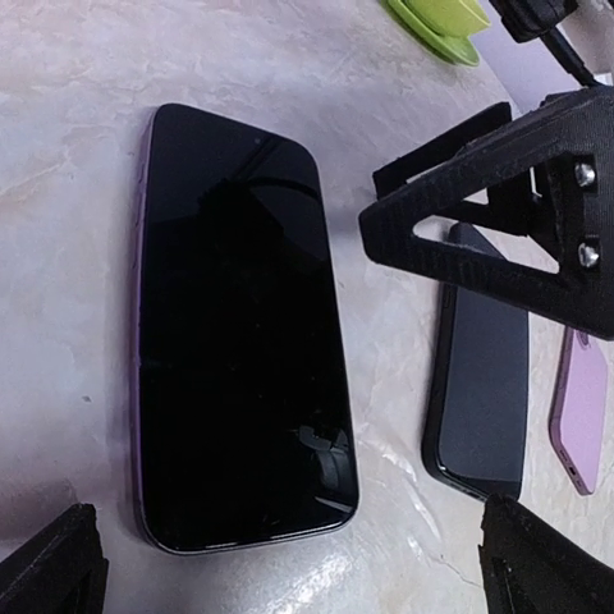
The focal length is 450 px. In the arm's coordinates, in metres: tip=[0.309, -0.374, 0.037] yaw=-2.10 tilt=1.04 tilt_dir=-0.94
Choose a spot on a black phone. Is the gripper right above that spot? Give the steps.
Black phone: at (246, 463)
Spot straight below the gripper: (242, 529)
Error right in the image: about 0.001 m
Error up in the image: about 0.018 m
Image right, in the arm's axes = (cos(yaw), sin(yaw)) = (cos(-2.10), sin(-2.10)) = (-0.505, -0.863)
Image up, in the arm's axes = (-sin(yaw), cos(yaw)) = (0.863, -0.505)
Move = error right * image right + error up * image up = 0.001 * (-0.505, -0.863) + 0.018 * (0.863, -0.505) = (0.015, -0.010) m
Target = tip + move = (0.309, -0.374) + (0.015, -0.010) = (0.324, -0.384) m
Distance to move = sqrt(0.015^2 + (-0.010)^2) = 0.018 m
Lined up (within 0.02 m)? 0.018 < 0.02, so yes
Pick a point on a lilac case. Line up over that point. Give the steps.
Lilac case: at (578, 412)
Spot straight below the gripper: (242, 529)
Error right in the image: about 0.252 m
Error up in the image: about 0.051 m
Image right, in the arm's axes = (cos(yaw), sin(yaw)) = (cos(-2.10), sin(-2.10)) = (-0.505, -0.863)
Image up, in the arm's axes = (-sin(yaw), cos(yaw)) = (0.863, -0.505)
Move = error right * image right + error up * image up = 0.252 * (-0.505, -0.863) + 0.051 * (0.863, -0.505) = (-0.083, -0.243) m
Target = tip + move = (0.309, -0.374) + (-0.083, -0.243) = (0.226, -0.617) m
Distance to move = sqrt((-0.083)^2 + (-0.243)^2) = 0.257 m
Already lined up (within 0.02 m)? 0.257 >= 0.02, so no
